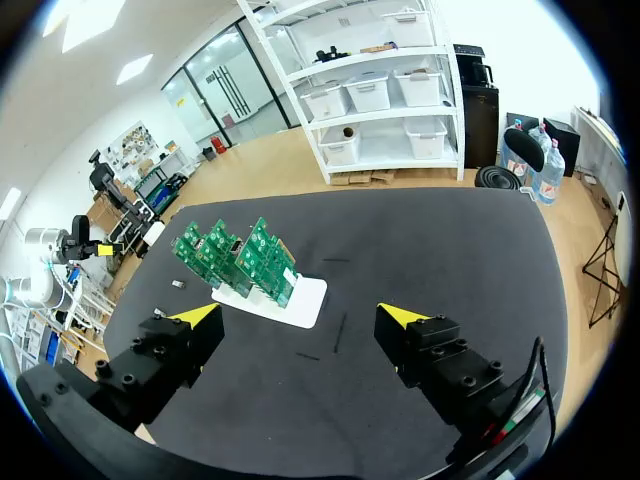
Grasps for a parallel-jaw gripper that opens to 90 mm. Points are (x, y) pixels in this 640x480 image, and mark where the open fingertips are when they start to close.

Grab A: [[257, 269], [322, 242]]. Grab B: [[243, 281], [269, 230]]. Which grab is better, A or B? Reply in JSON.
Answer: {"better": "B", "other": "finger_hits_object"}

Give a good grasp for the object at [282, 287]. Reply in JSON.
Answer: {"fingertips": [[245, 283], [268, 229]]}

